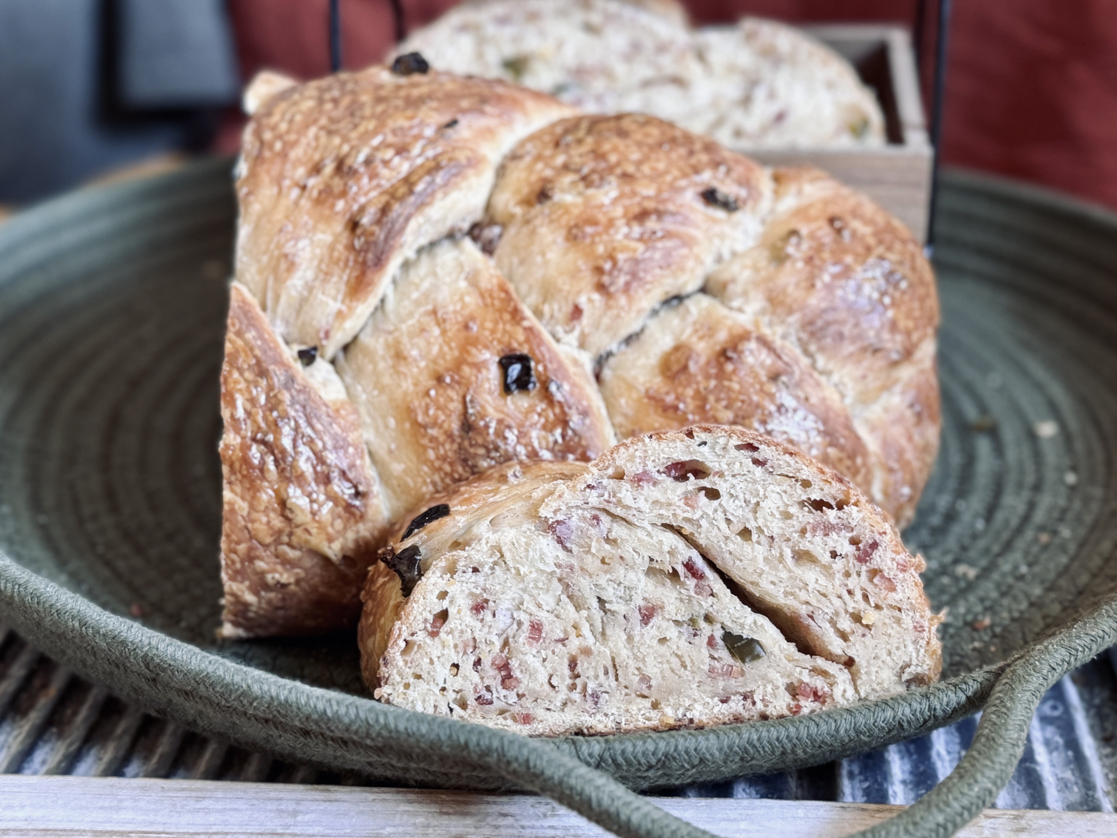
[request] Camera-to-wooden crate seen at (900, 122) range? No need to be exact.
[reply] 53 cm
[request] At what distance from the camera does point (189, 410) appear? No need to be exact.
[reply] 53 cm
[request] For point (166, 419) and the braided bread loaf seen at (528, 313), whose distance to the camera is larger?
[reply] point (166, 419)
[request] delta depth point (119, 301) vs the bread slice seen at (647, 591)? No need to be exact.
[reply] 22 cm
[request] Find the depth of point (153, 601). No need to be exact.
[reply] 44 cm
